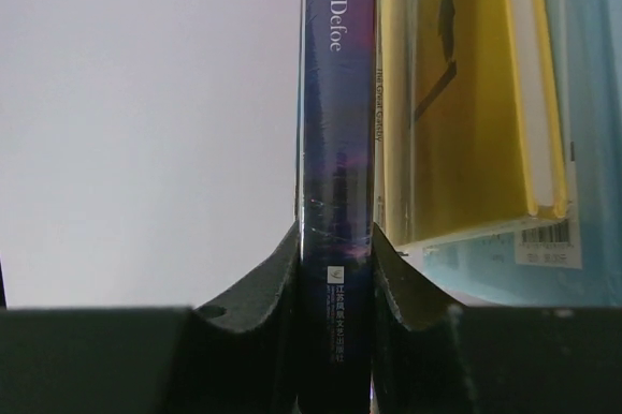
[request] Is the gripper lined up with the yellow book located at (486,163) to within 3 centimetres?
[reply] No
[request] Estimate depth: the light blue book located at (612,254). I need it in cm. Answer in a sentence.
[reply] It's 9.5 centimetres away.
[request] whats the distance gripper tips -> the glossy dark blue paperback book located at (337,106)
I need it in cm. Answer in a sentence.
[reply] The fingertips are 5.6 centimetres from the glossy dark blue paperback book located at (337,106).
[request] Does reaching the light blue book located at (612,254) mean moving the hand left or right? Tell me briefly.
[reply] Going by the photo, right.
